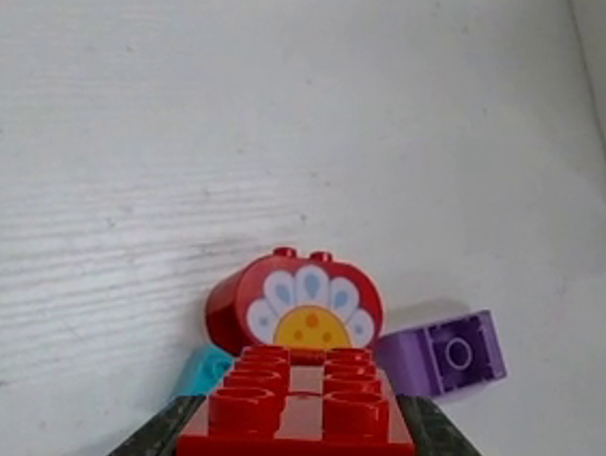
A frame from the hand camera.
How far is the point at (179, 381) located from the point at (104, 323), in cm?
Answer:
3.5 cm
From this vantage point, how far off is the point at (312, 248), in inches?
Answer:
14.3 in
